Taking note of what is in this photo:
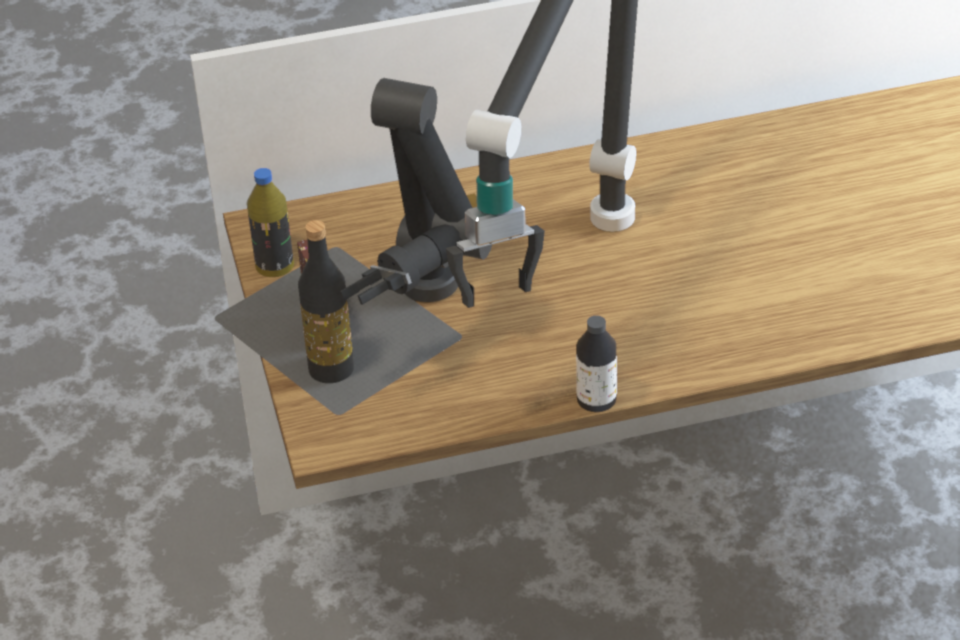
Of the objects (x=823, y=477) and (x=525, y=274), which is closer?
(x=525, y=274)

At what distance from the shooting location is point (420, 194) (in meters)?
3.53

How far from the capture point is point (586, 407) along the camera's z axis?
3477 mm

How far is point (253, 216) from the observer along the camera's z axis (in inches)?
144.87

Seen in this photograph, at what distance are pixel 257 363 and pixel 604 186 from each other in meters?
0.85

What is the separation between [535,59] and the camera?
10.609 feet

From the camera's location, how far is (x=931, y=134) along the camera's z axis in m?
4.00

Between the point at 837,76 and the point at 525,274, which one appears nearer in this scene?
the point at 525,274

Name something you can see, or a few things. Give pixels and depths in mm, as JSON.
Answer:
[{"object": "bottle", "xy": [324, 312], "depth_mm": 3449}]

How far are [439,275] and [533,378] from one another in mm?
273

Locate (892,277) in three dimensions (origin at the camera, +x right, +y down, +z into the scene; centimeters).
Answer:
(70.4, -7.3, 369.8)

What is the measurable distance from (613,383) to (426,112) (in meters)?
0.52

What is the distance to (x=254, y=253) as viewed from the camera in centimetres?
374.7

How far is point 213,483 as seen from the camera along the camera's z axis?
14.966 feet

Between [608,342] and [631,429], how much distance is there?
1221 mm

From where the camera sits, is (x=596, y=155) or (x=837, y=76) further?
(x=837, y=76)

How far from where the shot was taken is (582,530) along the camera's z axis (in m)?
4.42

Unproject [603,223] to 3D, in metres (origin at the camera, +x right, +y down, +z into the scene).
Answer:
(0.217, -0.170, 3.807)
